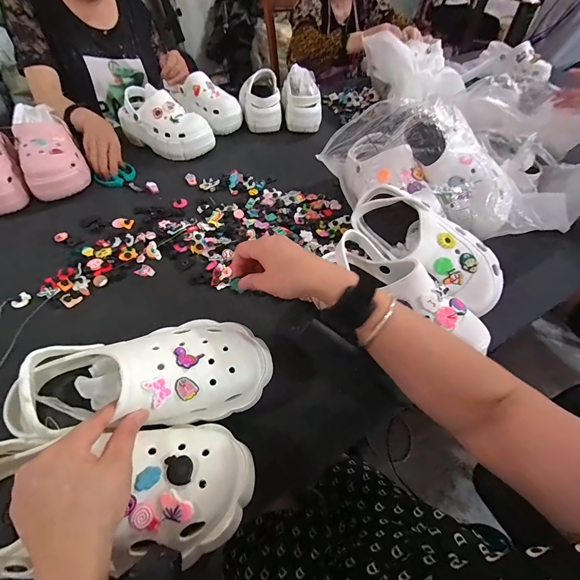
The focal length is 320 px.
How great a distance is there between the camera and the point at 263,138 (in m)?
0.897

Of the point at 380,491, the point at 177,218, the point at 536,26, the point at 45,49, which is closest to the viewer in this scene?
the point at 380,491

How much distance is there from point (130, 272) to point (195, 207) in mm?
198

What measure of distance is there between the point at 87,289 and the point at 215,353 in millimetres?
298

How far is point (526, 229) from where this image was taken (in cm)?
53.6

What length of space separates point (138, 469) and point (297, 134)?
868mm

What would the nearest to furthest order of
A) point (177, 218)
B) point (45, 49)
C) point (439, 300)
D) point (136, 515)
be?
1. point (136, 515)
2. point (439, 300)
3. point (177, 218)
4. point (45, 49)

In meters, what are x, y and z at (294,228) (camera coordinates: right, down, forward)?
(0.009, -0.120, 0.616)

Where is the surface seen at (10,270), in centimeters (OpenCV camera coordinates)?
(-46.7, -3.2, 53.0)

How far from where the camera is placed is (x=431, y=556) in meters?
0.333

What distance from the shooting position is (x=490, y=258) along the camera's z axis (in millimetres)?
439

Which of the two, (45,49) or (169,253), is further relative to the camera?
(45,49)

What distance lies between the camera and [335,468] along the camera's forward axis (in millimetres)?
580

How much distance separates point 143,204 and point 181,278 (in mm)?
229

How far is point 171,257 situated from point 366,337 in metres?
0.389

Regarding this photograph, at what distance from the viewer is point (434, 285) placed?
0.406 meters

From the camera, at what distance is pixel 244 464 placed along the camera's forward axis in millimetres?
328

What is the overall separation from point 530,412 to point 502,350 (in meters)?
1.134

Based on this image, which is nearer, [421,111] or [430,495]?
[421,111]

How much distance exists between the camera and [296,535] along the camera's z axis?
0.489m

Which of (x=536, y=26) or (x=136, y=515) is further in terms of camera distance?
(x=536, y=26)

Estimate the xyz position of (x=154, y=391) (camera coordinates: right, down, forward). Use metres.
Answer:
(-0.136, 0.102, 0.319)

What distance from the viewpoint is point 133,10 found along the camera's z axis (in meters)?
0.897
